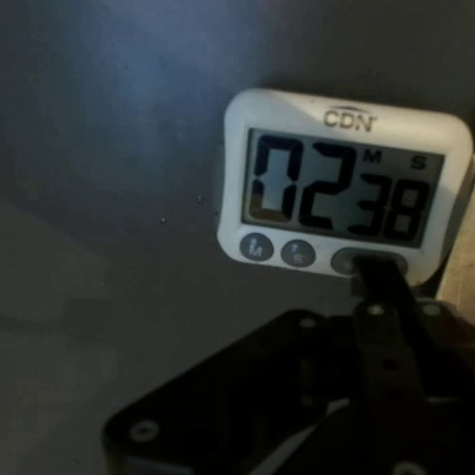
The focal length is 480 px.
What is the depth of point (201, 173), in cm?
18.9
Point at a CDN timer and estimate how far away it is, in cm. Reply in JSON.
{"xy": [287, 105], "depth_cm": 15.2}
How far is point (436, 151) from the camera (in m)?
0.15
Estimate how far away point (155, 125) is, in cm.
18.3
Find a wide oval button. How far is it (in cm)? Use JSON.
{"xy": [344, 259], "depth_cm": 17.0}
